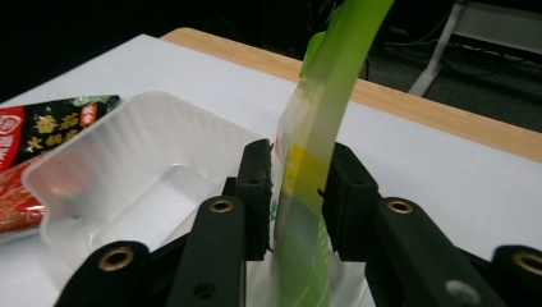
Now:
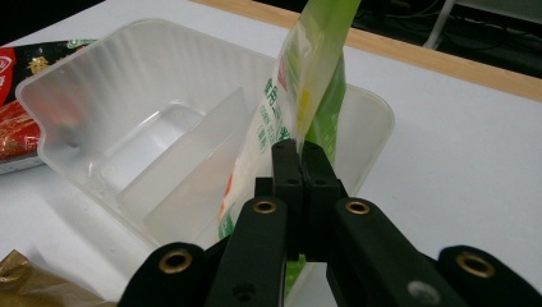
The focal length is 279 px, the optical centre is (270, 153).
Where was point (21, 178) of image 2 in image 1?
[22, 247]
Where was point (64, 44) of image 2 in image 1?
[71, 101]
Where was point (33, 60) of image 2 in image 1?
[41, 119]
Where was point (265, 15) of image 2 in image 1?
[266, 64]
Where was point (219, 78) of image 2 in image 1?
[220, 149]
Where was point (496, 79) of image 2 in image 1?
[496, 134]
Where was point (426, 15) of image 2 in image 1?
[424, 43]
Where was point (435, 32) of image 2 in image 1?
[434, 60]
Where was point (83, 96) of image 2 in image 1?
[87, 170]
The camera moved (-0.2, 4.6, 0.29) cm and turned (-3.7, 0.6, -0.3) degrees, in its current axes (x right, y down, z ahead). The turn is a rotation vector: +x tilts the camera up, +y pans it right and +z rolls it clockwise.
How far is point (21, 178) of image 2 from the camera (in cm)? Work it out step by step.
Match in image 1: (22, 247)
Lens distortion: small
Corrected for the turn = (22, 247) rotated by (3.7, -0.6, 0.3) degrees = (21, 227)
Disparity in y = 227 - 178 = 49 px
Pixels from centre = 227 - 153 = 74 px
Depth = (focal length · move down - pixels from centre · move ahead) / disparity = (279 · 4.6 - 74 · 0.29) / 49 = (1283.4 - 21.46) / 49 = 1261.94 / 49 = 25.8 cm
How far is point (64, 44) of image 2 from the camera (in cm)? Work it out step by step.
Match in image 1: (71, 101)
Lens distortion: small
Corrected for the turn = (71, 101) rotated by (3.7, -0.6, 0.3) degrees = (64, 81)
Disparity in y = 81 - 44 = 37 px
Pixels from centre = 81 - 153 = -72 px
Depth = (focal length · move down - pixels from centre · move ahead) / disparity = (279 · 4.6 - (-72) · 0.29) / 37 = (1283.4 - (-20.88)) / 37 = 1304.28 / 37 = 35.3 cm
